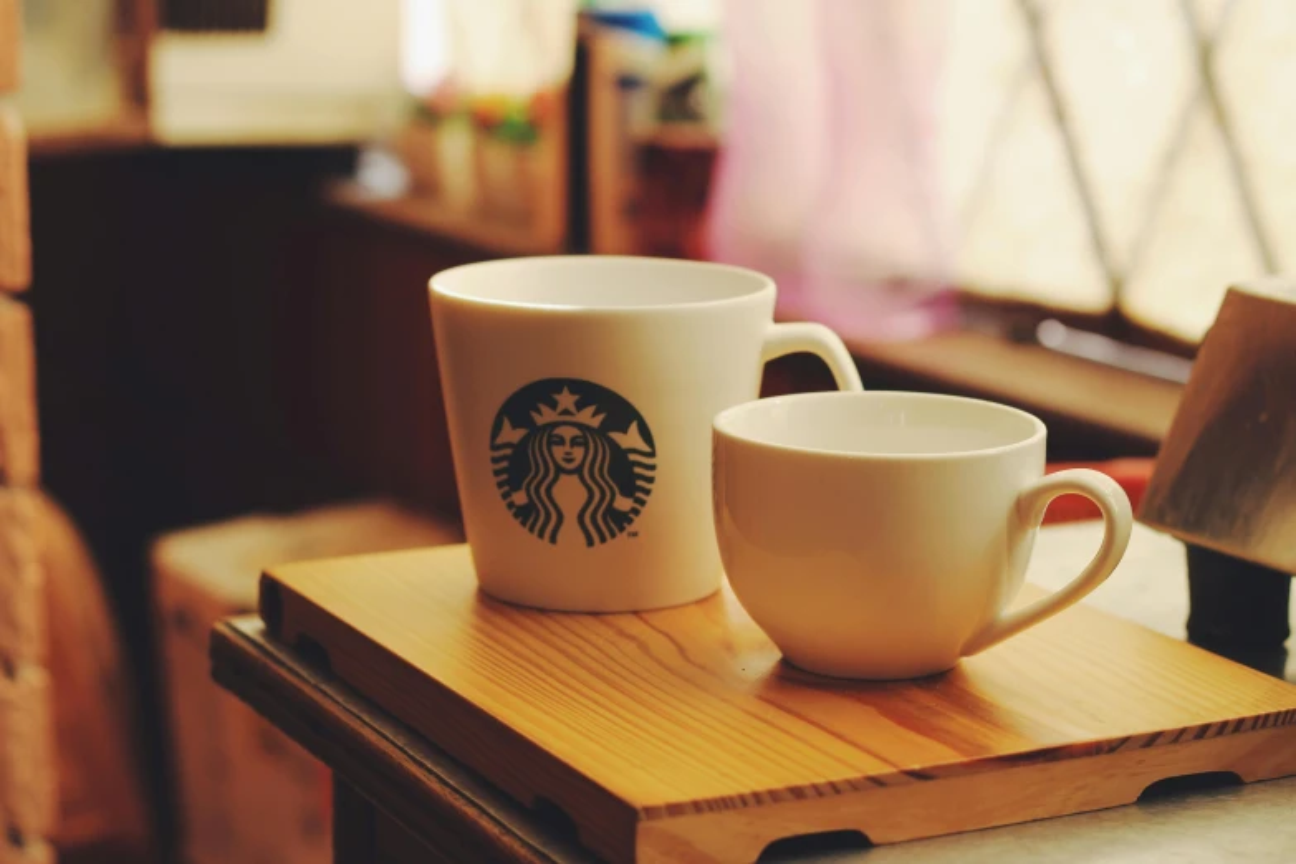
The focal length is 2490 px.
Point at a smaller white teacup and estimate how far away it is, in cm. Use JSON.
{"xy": [892, 525], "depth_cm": 63.9}
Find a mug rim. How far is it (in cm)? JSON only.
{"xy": [563, 308], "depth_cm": 68.8}
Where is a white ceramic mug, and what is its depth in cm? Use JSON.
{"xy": [600, 419], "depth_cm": 69.6}
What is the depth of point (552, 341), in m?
0.689
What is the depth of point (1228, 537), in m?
0.717
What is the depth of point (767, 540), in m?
0.655
